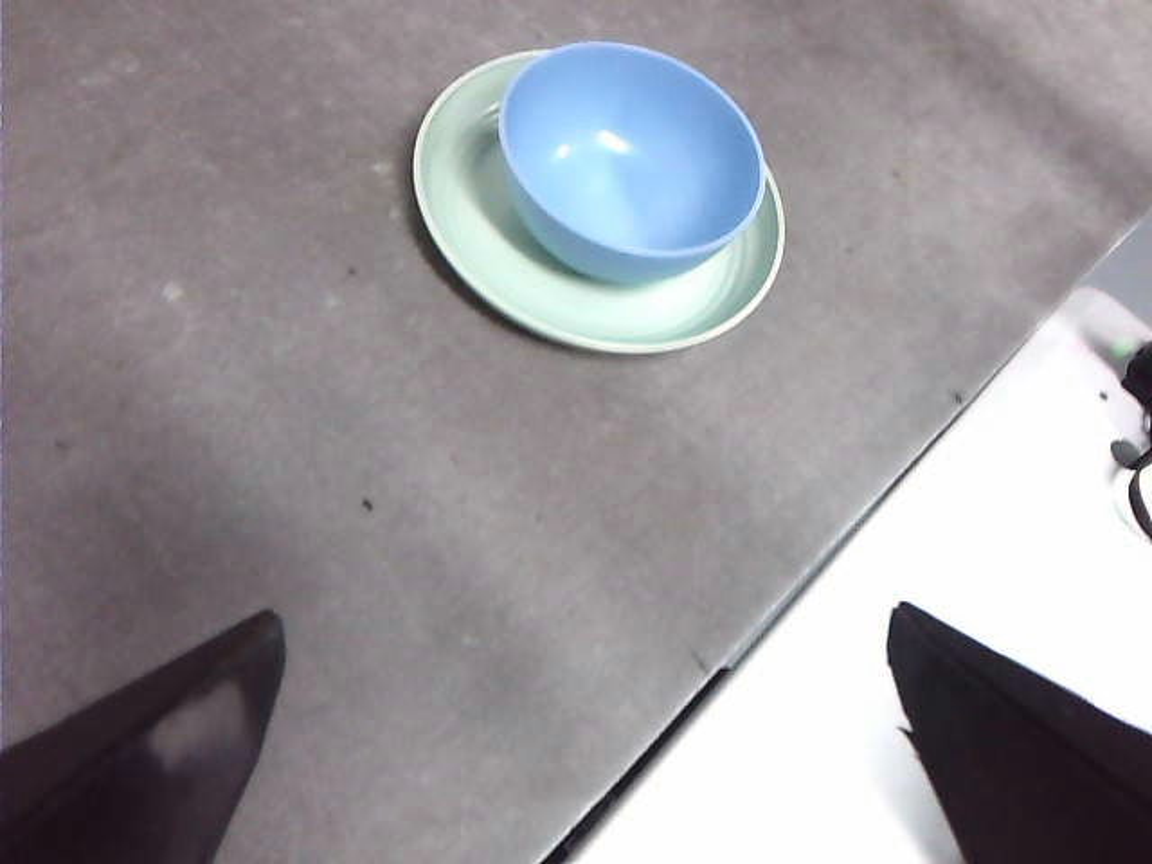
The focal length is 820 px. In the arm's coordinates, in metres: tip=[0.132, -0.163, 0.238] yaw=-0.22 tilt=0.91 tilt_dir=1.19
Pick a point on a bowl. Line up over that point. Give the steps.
Bowl: at (627, 157)
Where the gripper would land: (480, 806)
Gap right in the picture ≈ 0.060 m
Gap up in the picture ≈ 0.335 m
Picture right, in the arm's axes = (cos(yaw), sin(yaw)) = (cos(-0.22), sin(-0.22)) = (0.976, -0.218)
Picture up, in the arm's axes = (-sin(yaw), cos(yaw)) = (0.218, 0.976)
Move = gap right * picture right + gap up * picture up = 0.060 * (0.976, -0.218) + 0.335 * (0.218, 0.976) = (0.132, 0.314) m
New position = tip + move = (0.132, -0.163) + (0.132, 0.314) = (0.264, 0.151) m
Distance to move = sqrt(0.132^2 + 0.314^2) = 0.341 m
Already lined up (within 0.02 m)? 0.341 >= 0.02, so no
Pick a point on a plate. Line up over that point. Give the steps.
Plate: at (468, 209)
Where the gripper would land: (480, 806)
Gap right in the picture ≈ -0.025 m
Gap up in the picture ≈ 0.282 m
Picture right, in the arm's axes = (cos(yaw), sin(yaw)) = (cos(-0.22), sin(-0.22)) = (0.976, -0.218)
Picture up, in the arm's axes = (-sin(yaw), cos(yaw)) = (0.218, 0.976)
Move = gap right * picture right + gap up * picture up = -0.025 * (0.976, -0.218) + 0.282 * (0.218, 0.976) = (0.037, 0.281) m
New position = tip + move = (0.132, -0.163) + (0.037, 0.281) = (0.169, 0.118) m
Distance to move = sqrt(0.037^2 + 0.281^2) = 0.283 m
Already lined up (within 0.02 m)? 0.283 >= 0.02, so no
